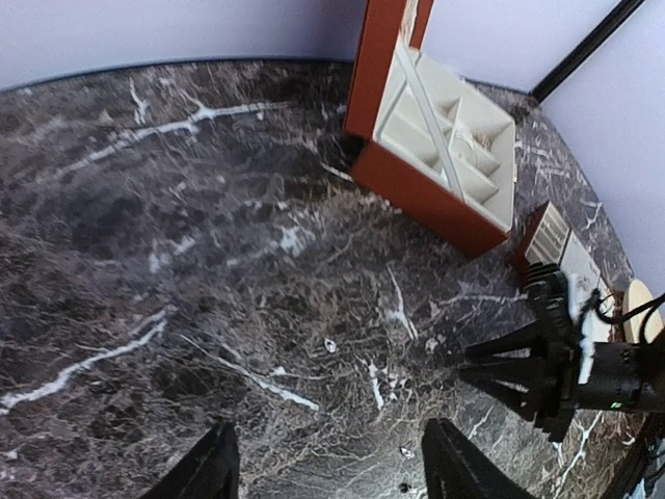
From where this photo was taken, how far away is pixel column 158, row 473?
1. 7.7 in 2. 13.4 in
1
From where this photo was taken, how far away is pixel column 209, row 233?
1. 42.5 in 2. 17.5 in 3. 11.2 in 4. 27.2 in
3
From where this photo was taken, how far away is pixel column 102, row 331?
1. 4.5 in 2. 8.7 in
2
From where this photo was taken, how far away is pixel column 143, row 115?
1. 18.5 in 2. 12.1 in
2
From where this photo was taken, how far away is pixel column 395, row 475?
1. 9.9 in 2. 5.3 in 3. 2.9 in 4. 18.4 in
1
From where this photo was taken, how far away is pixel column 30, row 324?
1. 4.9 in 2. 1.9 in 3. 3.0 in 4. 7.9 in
4
